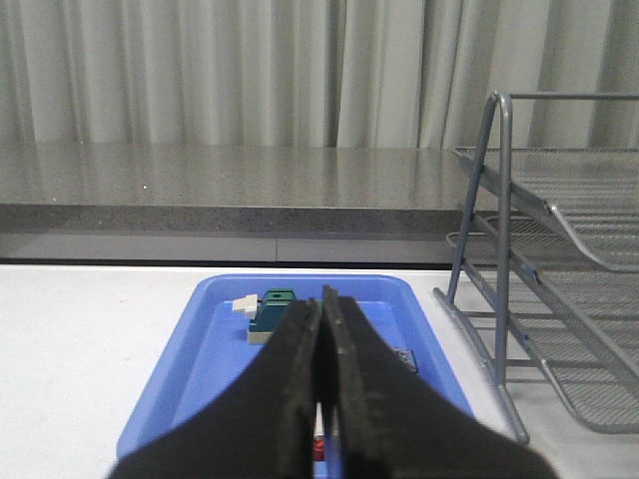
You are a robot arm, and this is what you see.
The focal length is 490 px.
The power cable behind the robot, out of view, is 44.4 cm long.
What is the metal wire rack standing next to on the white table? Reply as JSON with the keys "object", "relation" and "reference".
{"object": "metal wire rack", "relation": "next to", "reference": "tray"}

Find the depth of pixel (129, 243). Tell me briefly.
Depth: 0.716 m.

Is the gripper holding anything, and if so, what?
The gripper doesn't appear to be holding anything.

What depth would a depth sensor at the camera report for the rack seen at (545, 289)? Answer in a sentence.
The rack seen at (545, 289) sits about 0.383 m away.

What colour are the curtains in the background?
Light grey

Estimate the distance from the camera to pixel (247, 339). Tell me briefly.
0.529 m.

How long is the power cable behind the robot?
44.4 cm

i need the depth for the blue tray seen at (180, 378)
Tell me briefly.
Roughly 0.446 m from the viewpoint.

